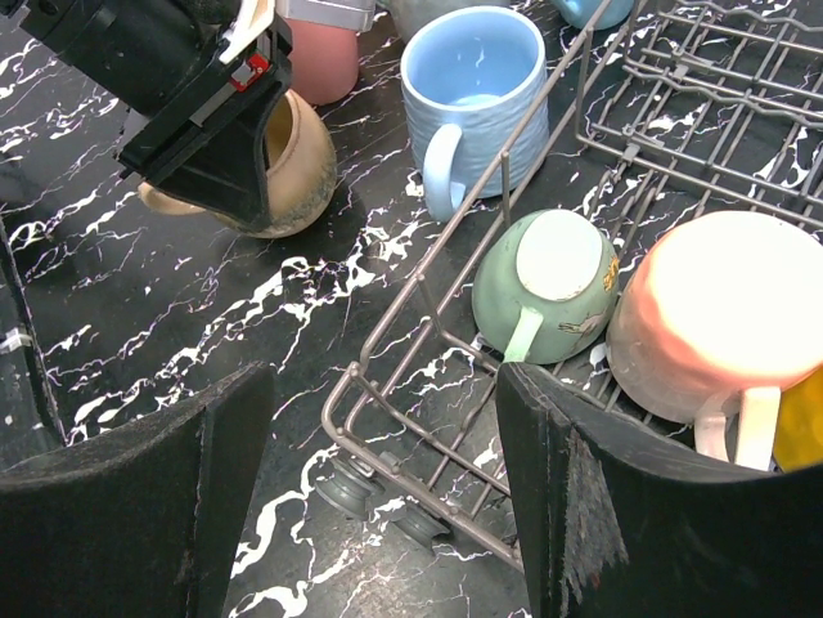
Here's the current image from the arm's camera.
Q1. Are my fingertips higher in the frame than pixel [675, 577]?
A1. Yes.

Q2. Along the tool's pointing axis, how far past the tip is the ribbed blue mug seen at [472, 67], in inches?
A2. It's 11.2 inches.

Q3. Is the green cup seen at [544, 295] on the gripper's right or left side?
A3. The green cup seen at [544, 295]? right.

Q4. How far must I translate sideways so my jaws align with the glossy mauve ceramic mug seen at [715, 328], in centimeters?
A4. From here, 13.4 centimeters to the right.

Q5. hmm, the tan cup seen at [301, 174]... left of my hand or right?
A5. Going by the photo, left.

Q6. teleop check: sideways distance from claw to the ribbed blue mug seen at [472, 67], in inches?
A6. That's 2.2 inches to the right.

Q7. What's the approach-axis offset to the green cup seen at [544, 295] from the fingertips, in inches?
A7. Roughly 3.4 inches ahead of the tips.

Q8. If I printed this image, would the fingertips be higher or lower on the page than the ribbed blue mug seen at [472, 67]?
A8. The fingertips are lower in the image.

